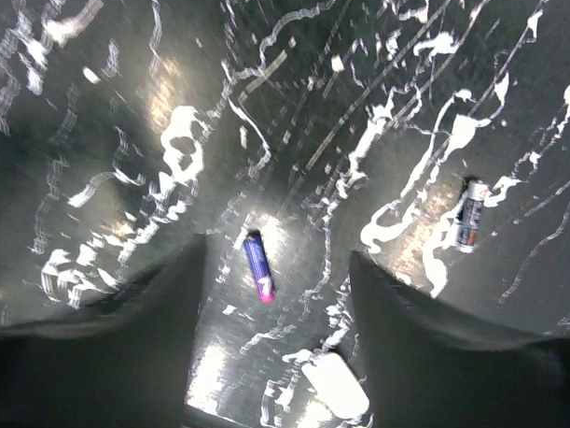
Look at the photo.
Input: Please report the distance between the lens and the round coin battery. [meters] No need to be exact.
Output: Can't see any round coin battery
